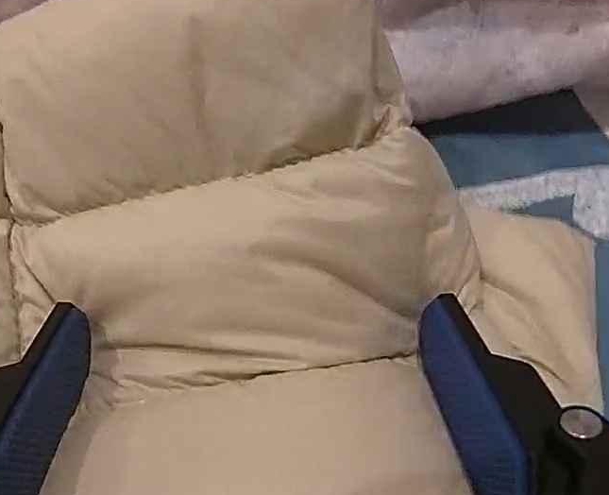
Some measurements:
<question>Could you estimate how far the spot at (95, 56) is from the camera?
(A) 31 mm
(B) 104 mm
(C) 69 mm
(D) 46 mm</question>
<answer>(B) 104 mm</answer>
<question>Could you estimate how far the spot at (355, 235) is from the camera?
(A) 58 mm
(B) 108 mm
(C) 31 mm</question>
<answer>(B) 108 mm</answer>
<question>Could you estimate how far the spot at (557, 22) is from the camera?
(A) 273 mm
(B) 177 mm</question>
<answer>(B) 177 mm</answer>
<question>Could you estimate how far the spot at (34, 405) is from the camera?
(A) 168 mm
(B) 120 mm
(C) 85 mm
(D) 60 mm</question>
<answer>(C) 85 mm</answer>
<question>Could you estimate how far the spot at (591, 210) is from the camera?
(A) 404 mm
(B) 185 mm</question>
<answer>(B) 185 mm</answer>
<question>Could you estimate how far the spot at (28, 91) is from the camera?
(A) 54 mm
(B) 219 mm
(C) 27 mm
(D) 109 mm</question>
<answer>(D) 109 mm</answer>
